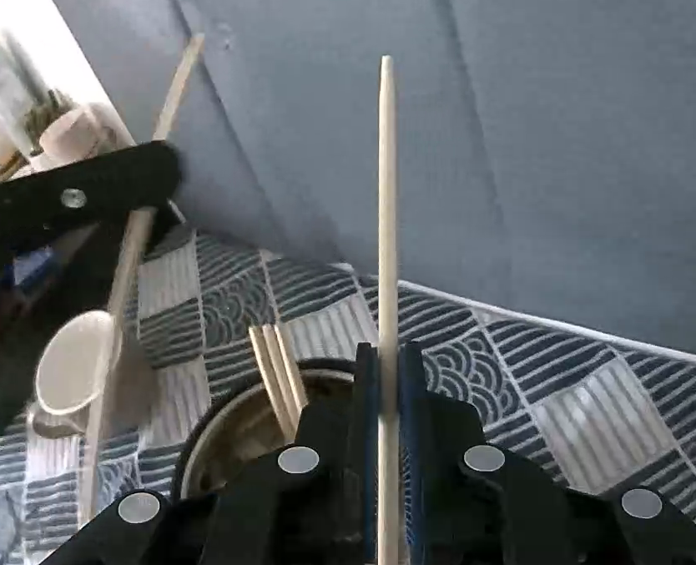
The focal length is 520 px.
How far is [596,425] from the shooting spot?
0.977 feet

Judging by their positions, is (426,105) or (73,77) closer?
(426,105)

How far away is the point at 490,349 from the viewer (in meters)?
0.359

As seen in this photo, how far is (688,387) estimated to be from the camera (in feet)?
0.937

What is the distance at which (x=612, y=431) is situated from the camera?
0.291m

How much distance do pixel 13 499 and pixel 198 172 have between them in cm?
37.3

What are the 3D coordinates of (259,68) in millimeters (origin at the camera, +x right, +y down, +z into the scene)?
(-56, -132, 296)

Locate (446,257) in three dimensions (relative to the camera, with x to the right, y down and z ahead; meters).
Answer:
(0.068, -0.017, 0.354)

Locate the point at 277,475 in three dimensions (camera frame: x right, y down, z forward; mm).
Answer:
(-11, 30, 76)

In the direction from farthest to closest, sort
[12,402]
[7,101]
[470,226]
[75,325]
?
[7,101] → [12,402] → [75,325] → [470,226]

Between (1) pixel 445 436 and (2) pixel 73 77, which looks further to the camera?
(2) pixel 73 77

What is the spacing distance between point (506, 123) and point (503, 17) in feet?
0.190

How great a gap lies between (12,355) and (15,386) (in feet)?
0.114

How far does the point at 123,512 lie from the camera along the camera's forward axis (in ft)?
0.226

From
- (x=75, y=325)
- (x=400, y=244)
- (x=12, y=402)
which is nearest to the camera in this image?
(x=400, y=244)

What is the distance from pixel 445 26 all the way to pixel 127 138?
0.399 metres

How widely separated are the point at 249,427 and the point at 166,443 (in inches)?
8.75

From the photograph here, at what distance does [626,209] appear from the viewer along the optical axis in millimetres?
230

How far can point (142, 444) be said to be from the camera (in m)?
0.394

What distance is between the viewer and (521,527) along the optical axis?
66mm

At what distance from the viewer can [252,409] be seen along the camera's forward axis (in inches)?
8.08

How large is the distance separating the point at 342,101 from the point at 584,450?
0.262 meters

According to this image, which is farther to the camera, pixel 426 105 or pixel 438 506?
pixel 426 105
